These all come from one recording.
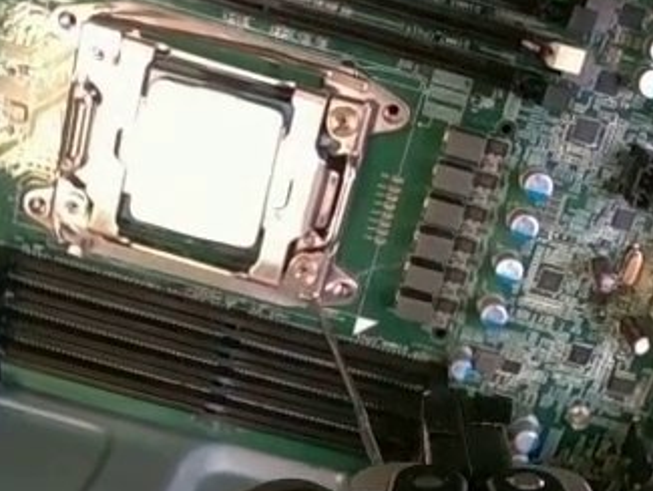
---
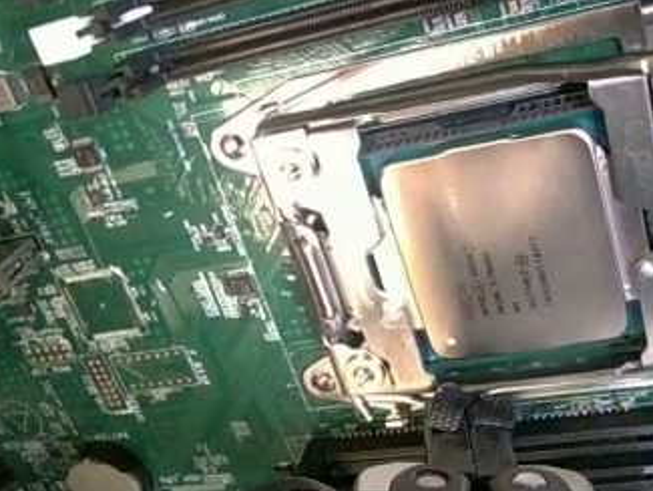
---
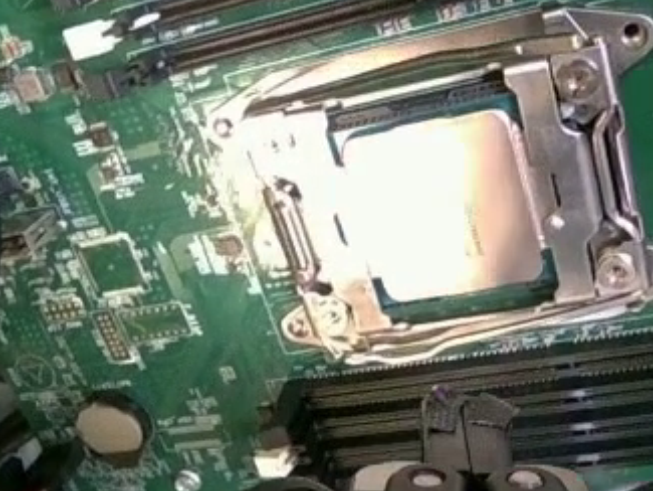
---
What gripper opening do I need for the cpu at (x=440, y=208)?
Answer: It's about 4.3 cm across.
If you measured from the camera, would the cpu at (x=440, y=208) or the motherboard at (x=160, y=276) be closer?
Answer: The cpu is closer.
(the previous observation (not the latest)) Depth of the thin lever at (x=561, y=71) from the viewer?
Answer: Somewhere near 13.0 cm.
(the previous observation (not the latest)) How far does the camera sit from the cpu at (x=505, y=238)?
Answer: Approximately 14.0 cm.
